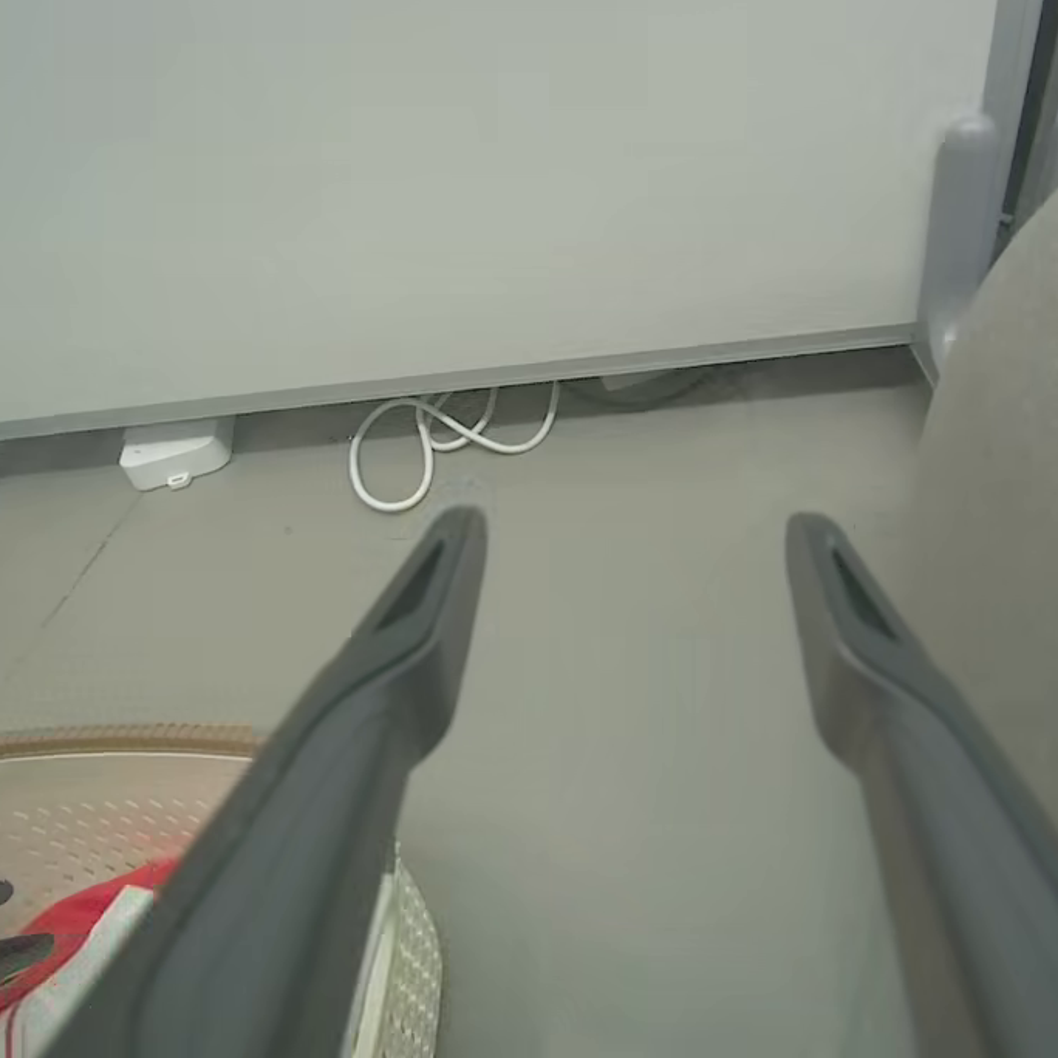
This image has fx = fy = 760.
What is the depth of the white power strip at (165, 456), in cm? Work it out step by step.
Actual size ≈ 10.1 cm
Opposite edges: (119, 461), (231, 449)
Size in the image = √((231 - 119)² + (461 - 449)²) = 113 px
Depth = focal length · actual size / size in the image = 760 · 10.1 / 113 = 67.9 cm
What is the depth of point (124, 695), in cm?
55.1
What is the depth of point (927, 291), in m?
0.60
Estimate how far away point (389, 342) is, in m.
0.64
